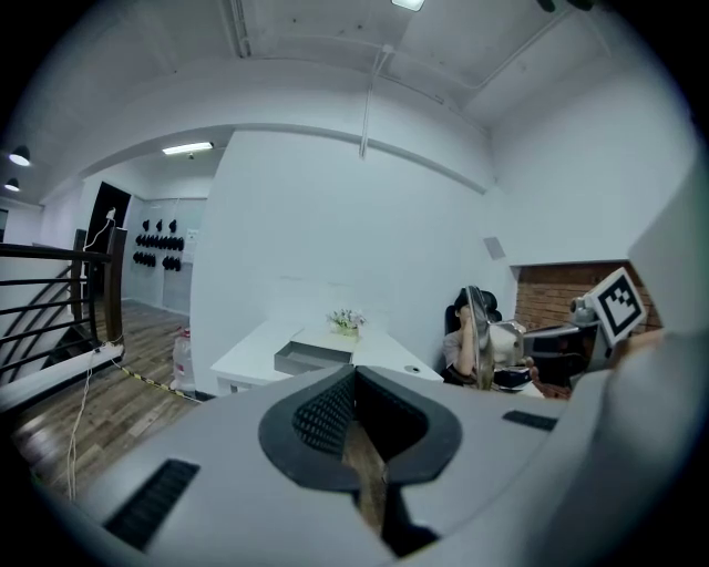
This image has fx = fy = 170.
Q: At what distance from the camera does the spot at pixel (351, 342) appear? Answer in a sentence.
A: The depth of the spot at pixel (351, 342) is 66.4 cm.
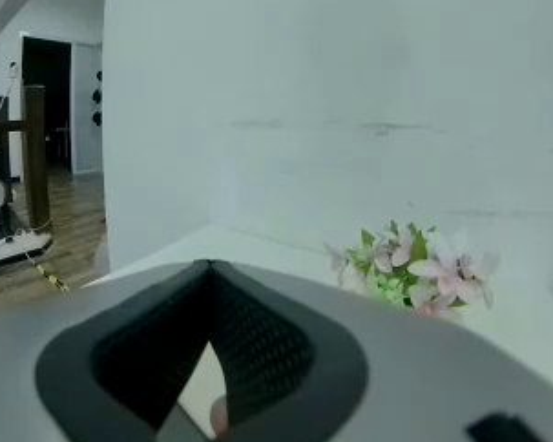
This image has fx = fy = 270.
Q: At what distance from the camera does the spot at pixel (396, 156) appear? Answer in a sentence.
A: The depth of the spot at pixel (396, 156) is 52.8 cm.
